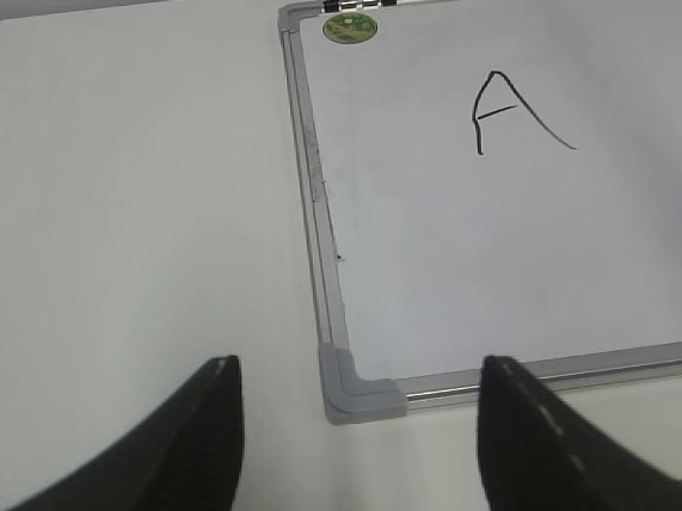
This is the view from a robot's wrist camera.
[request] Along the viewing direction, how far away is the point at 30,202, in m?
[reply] 0.466 meters.
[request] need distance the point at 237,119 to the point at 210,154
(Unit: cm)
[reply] 4.7 centimeters.
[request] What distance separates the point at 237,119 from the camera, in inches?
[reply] 20.3 inches.
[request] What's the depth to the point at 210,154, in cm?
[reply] 49.1 centimeters.
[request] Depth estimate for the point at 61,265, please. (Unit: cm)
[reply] 42.6 centimeters.
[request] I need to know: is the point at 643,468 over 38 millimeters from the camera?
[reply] Yes.
